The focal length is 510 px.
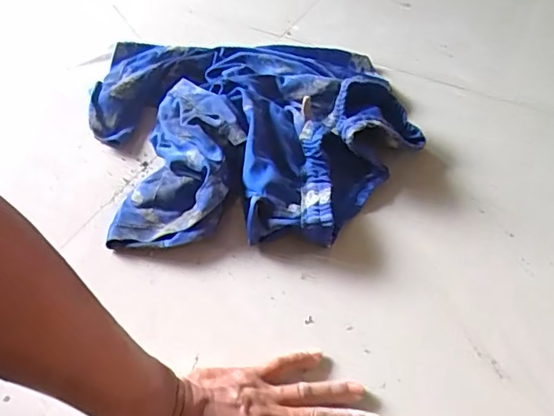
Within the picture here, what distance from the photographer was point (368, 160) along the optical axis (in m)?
0.547

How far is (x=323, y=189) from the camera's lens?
1.677 ft

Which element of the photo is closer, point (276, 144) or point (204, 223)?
point (204, 223)

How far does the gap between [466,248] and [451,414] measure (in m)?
0.166

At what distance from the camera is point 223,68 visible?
0.633m

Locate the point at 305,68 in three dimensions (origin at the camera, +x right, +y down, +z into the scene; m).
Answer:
(0.037, -0.178, 0.650)

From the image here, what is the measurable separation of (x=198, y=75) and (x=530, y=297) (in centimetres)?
46.3

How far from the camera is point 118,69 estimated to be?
69.8 cm

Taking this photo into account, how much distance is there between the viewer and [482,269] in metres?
0.479

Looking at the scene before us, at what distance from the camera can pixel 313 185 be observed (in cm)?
51.8

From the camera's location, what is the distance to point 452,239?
0.502m

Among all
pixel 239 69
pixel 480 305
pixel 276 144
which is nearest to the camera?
pixel 480 305

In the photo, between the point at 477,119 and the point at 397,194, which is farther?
the point at 477,119

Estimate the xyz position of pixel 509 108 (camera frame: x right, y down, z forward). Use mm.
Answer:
(293, -126, 632)

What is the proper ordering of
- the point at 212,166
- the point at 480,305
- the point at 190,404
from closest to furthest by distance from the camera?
the point at 190,404
the point at 480,305
the point at 212,166

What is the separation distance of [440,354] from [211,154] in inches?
11.59

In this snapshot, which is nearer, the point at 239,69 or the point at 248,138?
the point at 248,138

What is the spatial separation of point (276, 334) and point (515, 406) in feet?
0.656

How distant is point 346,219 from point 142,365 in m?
0.250

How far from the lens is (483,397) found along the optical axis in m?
0.401

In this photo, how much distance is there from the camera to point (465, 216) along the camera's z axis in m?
0.525

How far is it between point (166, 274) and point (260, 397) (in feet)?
0.534

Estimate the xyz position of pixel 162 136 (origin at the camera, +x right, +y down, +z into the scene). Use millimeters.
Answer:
(-129, -80, 583)
